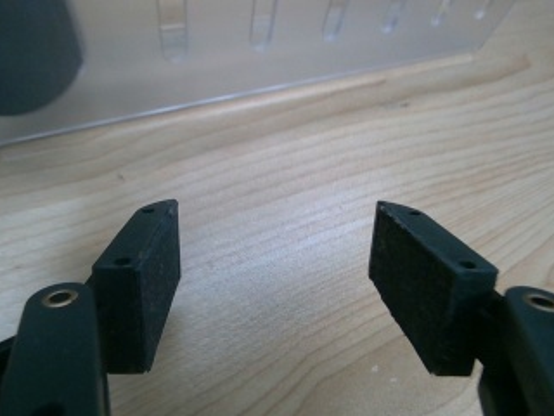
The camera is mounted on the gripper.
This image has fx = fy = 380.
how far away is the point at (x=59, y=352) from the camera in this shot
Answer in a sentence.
The point at (x=59, y=352) is at a depth of 0.053 m.
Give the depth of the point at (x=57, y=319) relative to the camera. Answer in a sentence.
From the viewpoint of this photo, the point at (x=57, y=319) is 0.059 m away.
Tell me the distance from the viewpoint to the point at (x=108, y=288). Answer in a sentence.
From the lens, the point at (x=108, y=288) is about 0.071 m away.
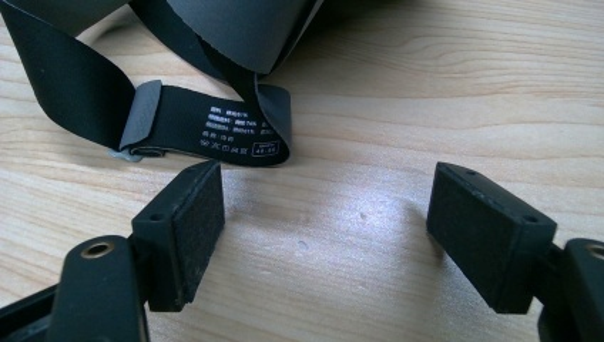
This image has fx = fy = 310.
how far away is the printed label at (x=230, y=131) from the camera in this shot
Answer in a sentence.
The printed label at (x=230, y=131) is at a depth of 0.119 m.
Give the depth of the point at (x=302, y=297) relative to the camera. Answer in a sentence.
From the viewpoint of this photo, the point at (x=302, y=297) is 0.096 m away.
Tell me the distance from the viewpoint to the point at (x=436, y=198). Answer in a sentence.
From the lens, the point at (x=436, y=198) is about 0.088 m away.
